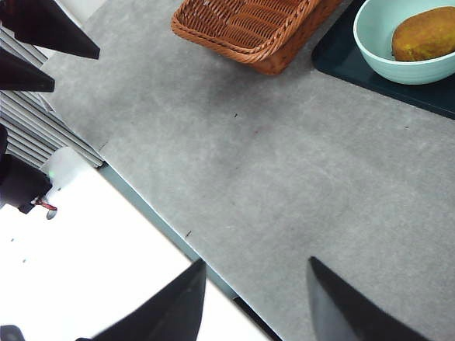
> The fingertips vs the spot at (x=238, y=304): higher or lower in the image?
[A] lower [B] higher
[B]
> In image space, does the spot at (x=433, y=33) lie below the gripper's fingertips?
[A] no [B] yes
[A]
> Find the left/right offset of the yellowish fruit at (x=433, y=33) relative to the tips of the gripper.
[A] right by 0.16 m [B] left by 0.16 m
[A]
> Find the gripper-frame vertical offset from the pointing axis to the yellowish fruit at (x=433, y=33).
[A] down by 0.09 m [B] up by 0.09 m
[B]
